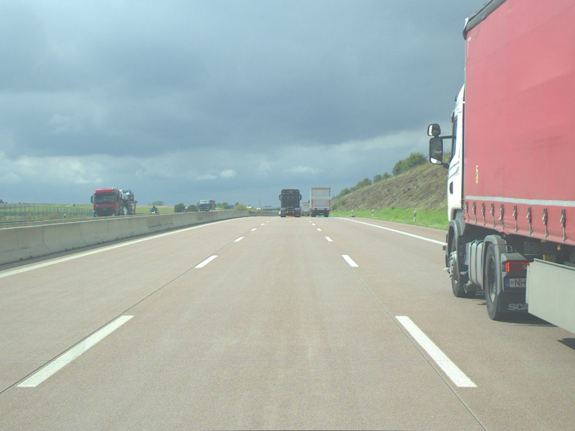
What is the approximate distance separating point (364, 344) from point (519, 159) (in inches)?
115

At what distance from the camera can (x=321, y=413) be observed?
883 centimetres

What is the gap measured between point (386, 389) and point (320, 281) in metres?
12.7

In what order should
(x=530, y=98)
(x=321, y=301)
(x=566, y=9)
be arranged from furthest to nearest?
(x=321, y=301) → (x=530, y=98) → (x=566, y=9)

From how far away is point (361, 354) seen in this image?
477 inches

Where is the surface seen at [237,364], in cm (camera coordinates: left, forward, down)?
(46, 1138, 136)

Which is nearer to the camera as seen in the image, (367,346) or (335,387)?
(335,387)

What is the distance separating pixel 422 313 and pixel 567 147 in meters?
5.22

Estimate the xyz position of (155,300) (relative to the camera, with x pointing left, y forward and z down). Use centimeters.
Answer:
(197, 1830, 126)

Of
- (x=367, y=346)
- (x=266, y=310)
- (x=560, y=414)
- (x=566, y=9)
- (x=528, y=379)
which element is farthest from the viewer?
(x=266, y=310)

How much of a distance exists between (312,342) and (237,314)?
3132 mm

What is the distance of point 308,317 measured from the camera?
51.5ft

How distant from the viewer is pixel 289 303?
17800 mm

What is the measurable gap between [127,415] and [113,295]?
1076cm

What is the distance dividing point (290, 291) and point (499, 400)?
10.8 meters

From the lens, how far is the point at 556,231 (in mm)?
12087

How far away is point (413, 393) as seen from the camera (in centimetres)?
970

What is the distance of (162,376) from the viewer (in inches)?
417

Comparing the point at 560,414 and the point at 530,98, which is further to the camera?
the point at 530,98

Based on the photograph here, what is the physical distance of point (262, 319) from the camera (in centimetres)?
1553

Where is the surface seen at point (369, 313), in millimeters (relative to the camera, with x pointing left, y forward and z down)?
(-1097, 16414, 1298)

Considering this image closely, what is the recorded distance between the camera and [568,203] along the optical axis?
457 inches
